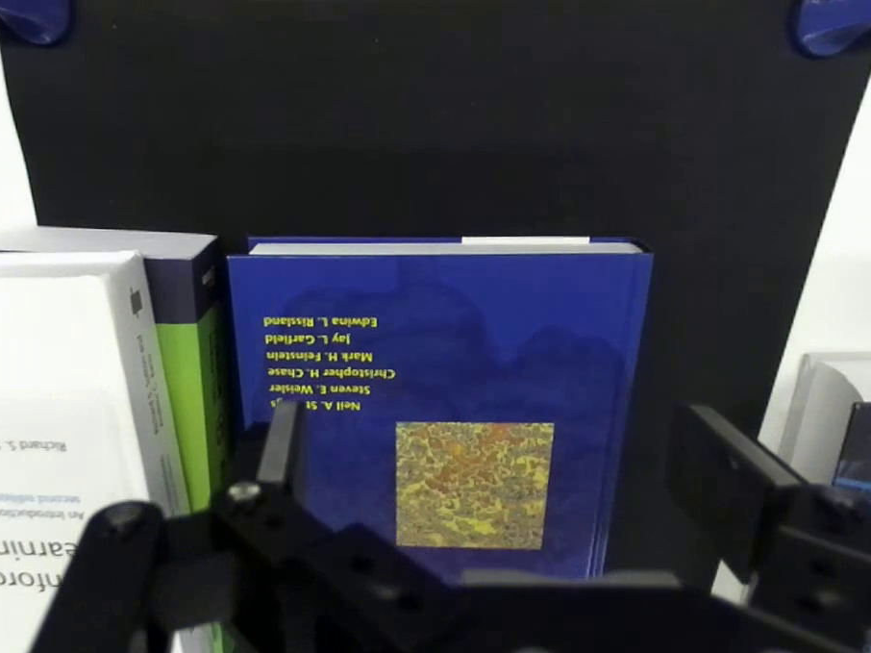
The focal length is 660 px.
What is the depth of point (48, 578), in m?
0.312
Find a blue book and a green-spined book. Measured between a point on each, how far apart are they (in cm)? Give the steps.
Blue book: at (451, 347), depth ≈ 29.7 cm
Green-spined book: at (182, 256), depth ≈ 28.7 cm
Difference across the image ≈ 12.6 cm
Depth difference = 29.7 - 28.7 = 1.0 cm
Total distance = √(difference across the image² + depth difference²) = √(12.6² + 1.0²) = 12.6 cm
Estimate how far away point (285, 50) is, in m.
0.285
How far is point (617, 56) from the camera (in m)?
0.277
